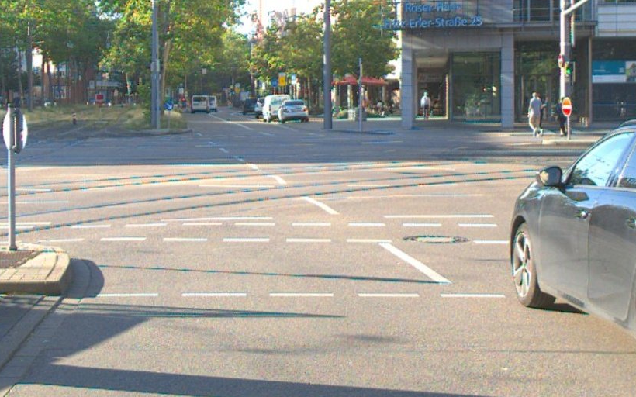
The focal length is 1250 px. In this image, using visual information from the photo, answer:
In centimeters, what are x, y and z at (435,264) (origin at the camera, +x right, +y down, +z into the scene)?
(113, 59, 1218)

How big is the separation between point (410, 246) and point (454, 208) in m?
4.70

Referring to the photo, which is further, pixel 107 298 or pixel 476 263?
pixel 476 263

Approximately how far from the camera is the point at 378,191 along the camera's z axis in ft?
70.3

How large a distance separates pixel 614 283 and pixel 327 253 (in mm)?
5350

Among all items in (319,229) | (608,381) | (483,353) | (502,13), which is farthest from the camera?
(502,13)

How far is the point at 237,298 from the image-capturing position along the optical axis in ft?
32.6

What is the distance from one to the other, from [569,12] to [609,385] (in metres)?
52.9

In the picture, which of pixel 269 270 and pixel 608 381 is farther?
pixel 269 270

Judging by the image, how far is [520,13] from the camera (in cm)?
6144

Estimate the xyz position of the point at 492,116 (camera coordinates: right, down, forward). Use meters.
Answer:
(9.57, -4.25, 68.64)

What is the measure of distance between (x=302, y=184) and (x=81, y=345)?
15654mm

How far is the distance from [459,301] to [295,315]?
148cm

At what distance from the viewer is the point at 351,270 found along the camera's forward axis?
1163cm

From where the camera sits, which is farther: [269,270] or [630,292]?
[269,270]

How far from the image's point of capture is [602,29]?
60498 mm

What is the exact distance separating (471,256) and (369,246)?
125 centimetres

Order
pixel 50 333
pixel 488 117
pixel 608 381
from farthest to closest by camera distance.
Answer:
pixel 488 117, pixel 50 333, pixel 608 381

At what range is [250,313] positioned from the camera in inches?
365

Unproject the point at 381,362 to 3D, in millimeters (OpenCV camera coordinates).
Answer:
(381, 937, 7663)

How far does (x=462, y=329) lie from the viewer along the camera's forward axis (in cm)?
865

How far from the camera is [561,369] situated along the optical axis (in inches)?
296

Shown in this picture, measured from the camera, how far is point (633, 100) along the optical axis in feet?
206
